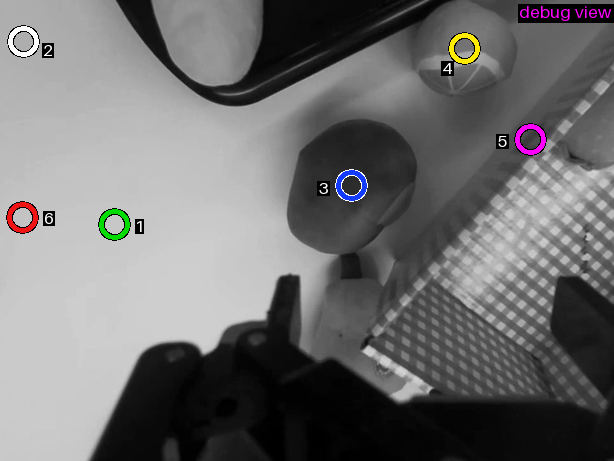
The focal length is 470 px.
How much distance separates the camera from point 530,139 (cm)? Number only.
22.6

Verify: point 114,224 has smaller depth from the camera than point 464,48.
No

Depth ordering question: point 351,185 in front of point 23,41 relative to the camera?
Yes

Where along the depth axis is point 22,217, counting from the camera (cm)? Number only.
33.0

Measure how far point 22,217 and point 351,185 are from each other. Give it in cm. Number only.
23.1

